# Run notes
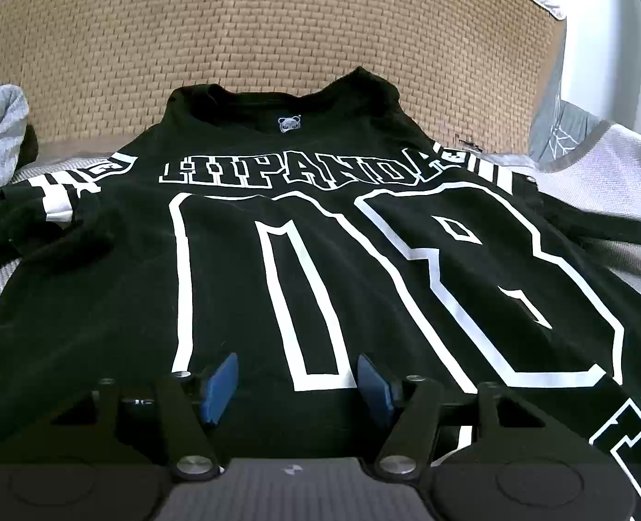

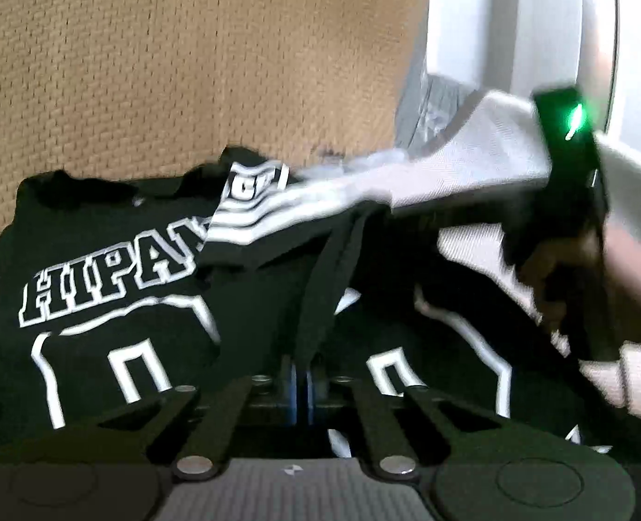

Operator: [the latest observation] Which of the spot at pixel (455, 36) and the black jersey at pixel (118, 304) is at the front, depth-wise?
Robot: The black jersey at pixel (118, 304).
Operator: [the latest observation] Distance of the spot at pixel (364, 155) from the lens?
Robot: 50.7 cm.
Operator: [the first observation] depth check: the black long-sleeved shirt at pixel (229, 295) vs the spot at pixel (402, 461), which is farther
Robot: The black long-sleeved shirt at pixel (229, 295).
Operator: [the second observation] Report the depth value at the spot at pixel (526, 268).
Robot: 20.3 cm.
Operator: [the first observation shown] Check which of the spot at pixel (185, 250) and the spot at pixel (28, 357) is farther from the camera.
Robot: The spot at pixel (185, 250).
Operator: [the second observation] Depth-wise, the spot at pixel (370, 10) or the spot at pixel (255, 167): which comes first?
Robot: The spot at pixel (255, 167).
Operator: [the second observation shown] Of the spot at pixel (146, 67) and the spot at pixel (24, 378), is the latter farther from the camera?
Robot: No.
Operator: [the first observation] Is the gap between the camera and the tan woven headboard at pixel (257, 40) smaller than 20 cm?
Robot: No.
